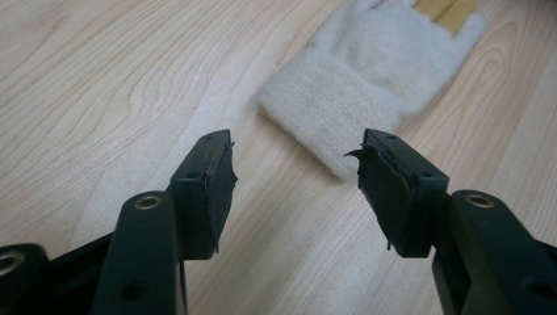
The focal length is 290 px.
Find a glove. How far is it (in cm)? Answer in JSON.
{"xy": [381, 57], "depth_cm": 16.7}
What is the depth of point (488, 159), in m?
0.18
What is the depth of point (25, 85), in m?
0.16
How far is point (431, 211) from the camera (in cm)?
7.6
